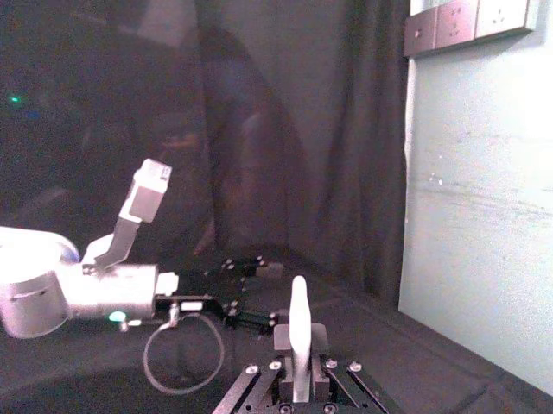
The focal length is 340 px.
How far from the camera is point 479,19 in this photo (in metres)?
0.660

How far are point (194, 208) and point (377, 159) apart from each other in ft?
1.565

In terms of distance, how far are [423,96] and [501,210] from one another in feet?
1.066

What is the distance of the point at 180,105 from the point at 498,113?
66.7 centimetres

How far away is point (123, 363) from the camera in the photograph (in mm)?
440

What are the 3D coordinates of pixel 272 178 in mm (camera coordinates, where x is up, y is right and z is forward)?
(74, -9, 878)

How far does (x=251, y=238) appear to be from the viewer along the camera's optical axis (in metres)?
0.909

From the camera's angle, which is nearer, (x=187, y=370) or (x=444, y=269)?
(x=187, y=370)

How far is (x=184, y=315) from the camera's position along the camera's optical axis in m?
0.387

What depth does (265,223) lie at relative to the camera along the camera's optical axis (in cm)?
90.8

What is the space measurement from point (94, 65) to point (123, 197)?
10.91 inches

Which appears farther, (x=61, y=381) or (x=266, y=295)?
(x=266, y=295)

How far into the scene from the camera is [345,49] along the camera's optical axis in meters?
0.821

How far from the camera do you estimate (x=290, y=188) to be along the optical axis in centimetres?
89.3

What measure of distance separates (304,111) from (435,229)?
1.436ft

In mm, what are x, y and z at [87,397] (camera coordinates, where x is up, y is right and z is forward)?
(-218, -216, 386)

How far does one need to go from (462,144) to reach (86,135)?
814 mm

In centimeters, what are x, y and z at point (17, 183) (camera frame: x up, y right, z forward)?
(5.0, -52.5, 68.6)

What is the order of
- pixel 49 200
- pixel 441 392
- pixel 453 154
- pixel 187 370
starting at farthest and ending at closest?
pixel 453 154 > pixel 49 200 > pixel 187 370 > pixel 441 392

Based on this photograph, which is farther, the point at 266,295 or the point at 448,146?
the point at 448,146

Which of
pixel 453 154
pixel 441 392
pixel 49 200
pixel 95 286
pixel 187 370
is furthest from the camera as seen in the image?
pixel 453 154

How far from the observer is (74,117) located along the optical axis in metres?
0.690

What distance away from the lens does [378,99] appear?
2.781 feet
